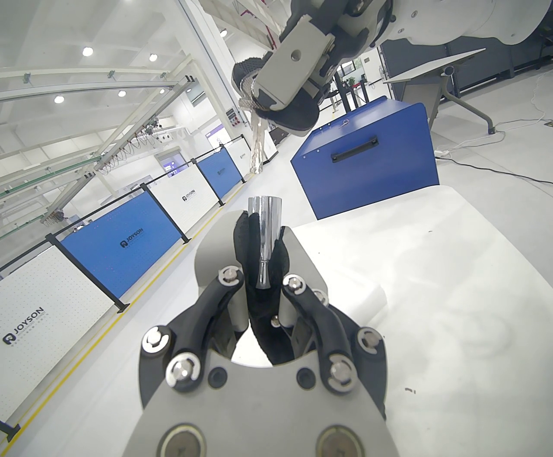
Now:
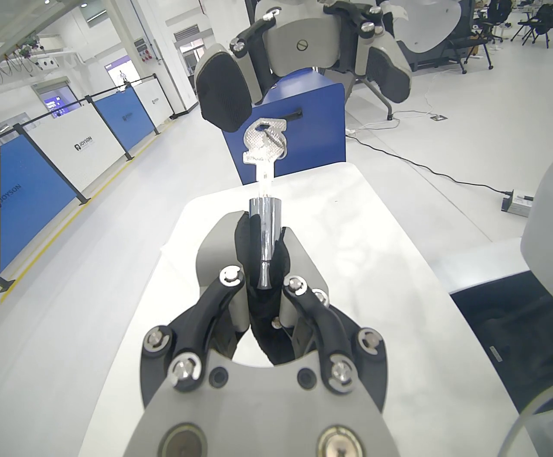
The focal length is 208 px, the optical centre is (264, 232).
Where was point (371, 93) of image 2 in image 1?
[463, 109]
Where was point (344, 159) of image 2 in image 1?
[437, 182]
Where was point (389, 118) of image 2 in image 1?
[490, 132]
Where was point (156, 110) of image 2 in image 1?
[243, 163]
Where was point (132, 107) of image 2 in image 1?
[225, 163]
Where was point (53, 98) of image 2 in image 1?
[169, 163]
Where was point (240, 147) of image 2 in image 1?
[314, 184]
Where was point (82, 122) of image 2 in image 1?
[188, 178]
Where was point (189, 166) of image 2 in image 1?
hidden
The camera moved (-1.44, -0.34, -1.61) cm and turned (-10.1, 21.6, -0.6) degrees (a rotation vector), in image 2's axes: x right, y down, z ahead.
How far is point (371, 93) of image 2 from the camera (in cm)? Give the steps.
In image 1: (463, 109)
Lens distortion: too large to triangulate
Depth by eye ≈ 303.1 cm
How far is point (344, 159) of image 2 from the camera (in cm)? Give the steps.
In image 1: (437, 182)
Lens distortion: too large to triangulate
Depth by eye ≈ 75.0 cm
